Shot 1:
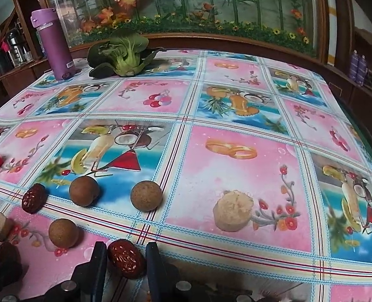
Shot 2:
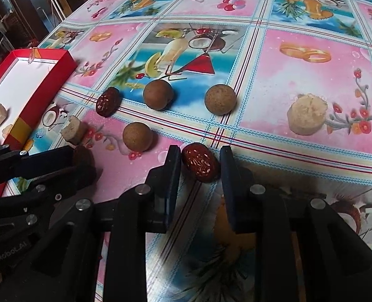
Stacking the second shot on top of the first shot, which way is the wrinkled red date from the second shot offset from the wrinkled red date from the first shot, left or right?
Right.
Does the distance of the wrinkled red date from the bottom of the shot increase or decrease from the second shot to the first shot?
Decrease.
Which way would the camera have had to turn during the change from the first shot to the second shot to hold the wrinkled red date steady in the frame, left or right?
Right.
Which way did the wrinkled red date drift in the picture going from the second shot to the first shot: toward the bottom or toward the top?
Toward the bottom.
